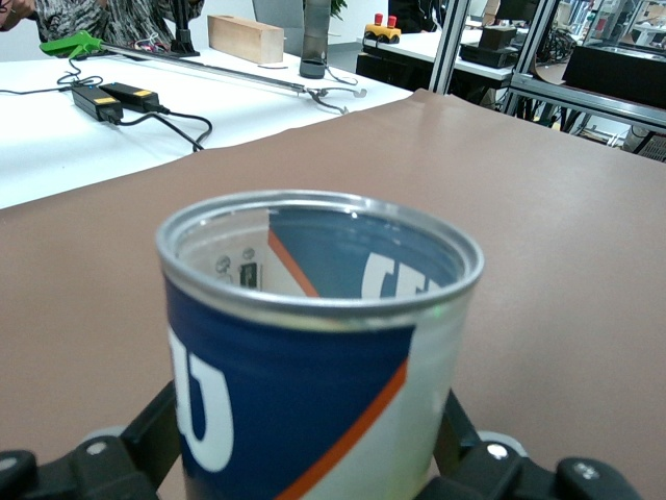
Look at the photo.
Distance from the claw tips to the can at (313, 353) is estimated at 8.4 centimetres.
